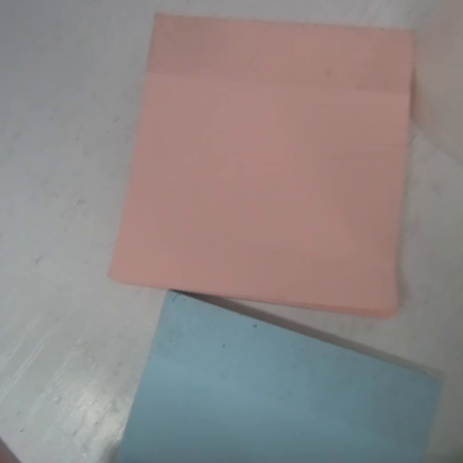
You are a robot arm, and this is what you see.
Q: Before I do anything, I need to know how wide the salmon-pink note @ (262, 209) is. Report lengths in cm. Leave out the unit.
A: 7.9
Q: How far is the salmon-pink note @ (262, 209) from me, looking through this camera, in cm? Leave out the unit.
A: 11.0
Q: At what distance from the camera does the light blue note @ (277, 435) appear, in cm? Leave out the unit.
A: 10.1
